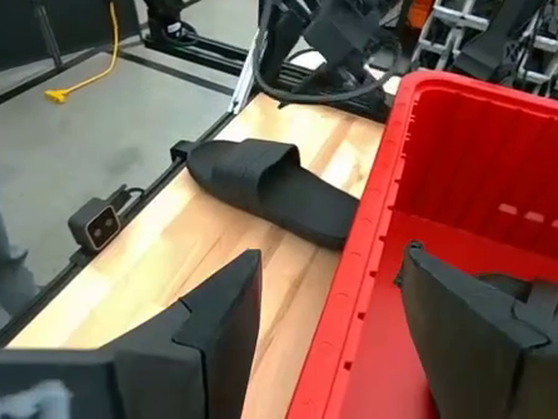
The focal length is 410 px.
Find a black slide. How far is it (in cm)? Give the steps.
Location: (248, 170)
Endpoints: (251, 213), (284, 142)
Apparent size = √((284 - 251)² + (213 - 142)²) = 78 px
Actual size ≈ 10.4 cm
Depth = focal length × actual size / apparent size = 410 × 10.4 / 78 = 54.7 cm
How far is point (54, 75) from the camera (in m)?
2.163
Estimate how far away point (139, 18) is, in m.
2.441
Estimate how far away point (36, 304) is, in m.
0.440
